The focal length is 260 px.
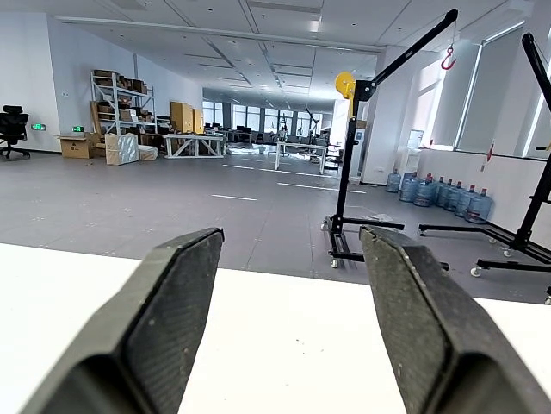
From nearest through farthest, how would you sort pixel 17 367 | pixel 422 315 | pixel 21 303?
pixel 422 315 < pixel 17 367 < pixel 21 303

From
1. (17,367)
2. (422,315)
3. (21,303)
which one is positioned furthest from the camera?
(21,303)

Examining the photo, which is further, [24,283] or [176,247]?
[24,283]

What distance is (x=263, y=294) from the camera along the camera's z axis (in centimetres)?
34.8

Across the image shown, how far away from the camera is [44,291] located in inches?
12.45

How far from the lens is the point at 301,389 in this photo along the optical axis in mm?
225

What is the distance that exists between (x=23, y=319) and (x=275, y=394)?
0.275m

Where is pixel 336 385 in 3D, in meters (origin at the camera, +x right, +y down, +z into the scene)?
(0.045, 0.147, 0.232)

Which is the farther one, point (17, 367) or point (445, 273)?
point (17, 367)

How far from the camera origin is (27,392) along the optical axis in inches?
7.88

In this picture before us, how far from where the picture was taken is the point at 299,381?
0.233 m

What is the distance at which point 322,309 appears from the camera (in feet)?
1.085

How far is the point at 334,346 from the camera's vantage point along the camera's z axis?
0.274 m

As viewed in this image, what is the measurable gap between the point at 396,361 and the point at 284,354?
0.210 meters

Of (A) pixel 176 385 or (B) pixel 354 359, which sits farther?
(B) pixel 354 359

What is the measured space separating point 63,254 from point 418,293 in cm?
50.3

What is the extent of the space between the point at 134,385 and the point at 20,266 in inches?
18.08

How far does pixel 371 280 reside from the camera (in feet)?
0.299

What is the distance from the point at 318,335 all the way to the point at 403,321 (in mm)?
241

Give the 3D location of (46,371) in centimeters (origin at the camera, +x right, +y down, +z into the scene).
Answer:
(-20.4, 12.9, 22.0)

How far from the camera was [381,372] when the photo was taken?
0.820 feet

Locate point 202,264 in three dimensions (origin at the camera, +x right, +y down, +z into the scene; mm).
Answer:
(-26, 14, 82)

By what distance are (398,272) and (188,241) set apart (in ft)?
0.198
